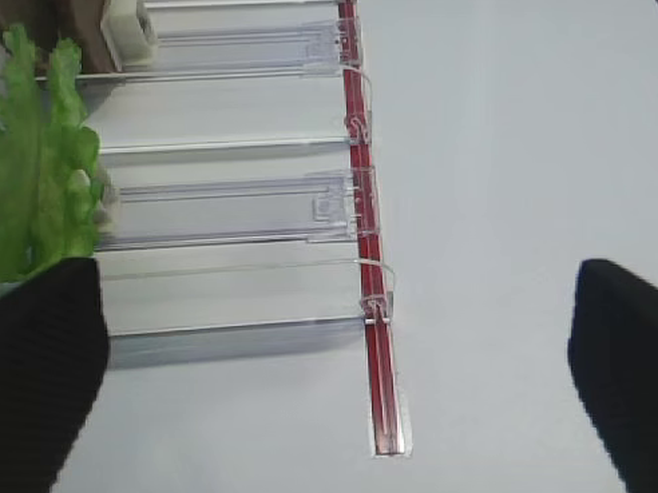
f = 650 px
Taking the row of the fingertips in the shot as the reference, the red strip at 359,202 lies above it.
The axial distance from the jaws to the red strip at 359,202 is 202 millimeters.
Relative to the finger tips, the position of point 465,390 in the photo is lower.
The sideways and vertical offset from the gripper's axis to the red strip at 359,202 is 10 millimeters right and 79 millimeters down.
